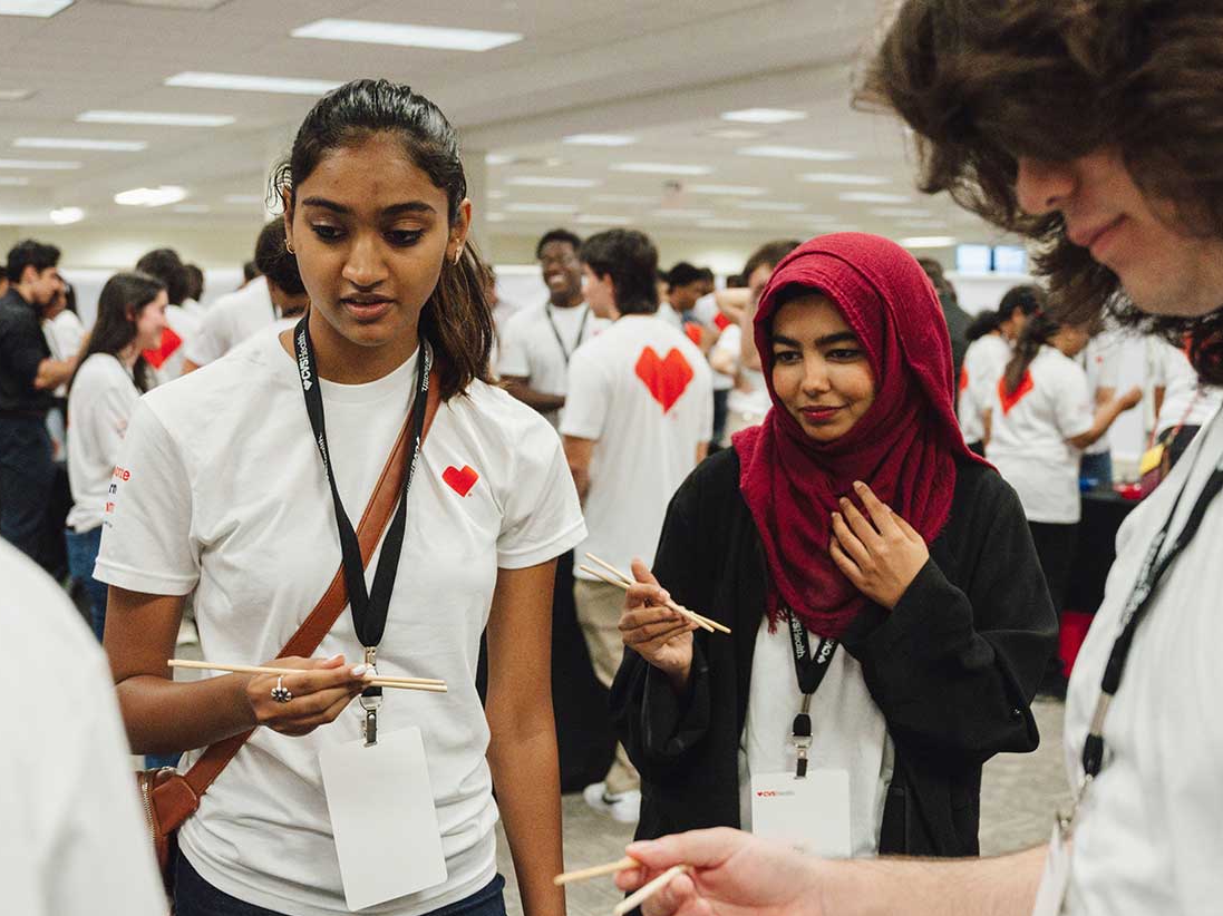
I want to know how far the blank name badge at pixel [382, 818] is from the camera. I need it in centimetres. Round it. around 169 centimeters
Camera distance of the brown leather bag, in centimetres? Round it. around 170 centimeters
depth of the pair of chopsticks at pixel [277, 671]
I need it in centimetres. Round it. around 161 centimeters
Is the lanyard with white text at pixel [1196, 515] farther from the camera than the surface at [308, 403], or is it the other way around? the surface at [308, 403]
